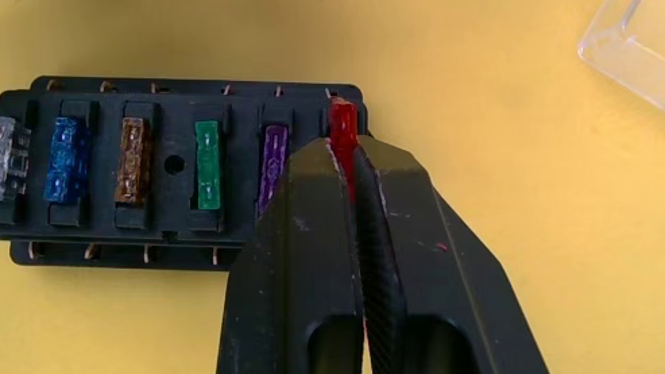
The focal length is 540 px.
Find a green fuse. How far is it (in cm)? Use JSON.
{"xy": [211, 166], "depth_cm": 12.5}
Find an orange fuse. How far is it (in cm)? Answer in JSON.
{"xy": [135, 161], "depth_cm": 12.5}
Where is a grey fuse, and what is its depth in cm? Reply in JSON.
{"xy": [3, 161], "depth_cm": 12.4}
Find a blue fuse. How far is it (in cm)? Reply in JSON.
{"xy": [68, 161], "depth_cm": 12.5}
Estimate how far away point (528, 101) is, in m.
0.157
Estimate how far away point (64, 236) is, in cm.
12.8
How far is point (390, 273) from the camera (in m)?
0.063
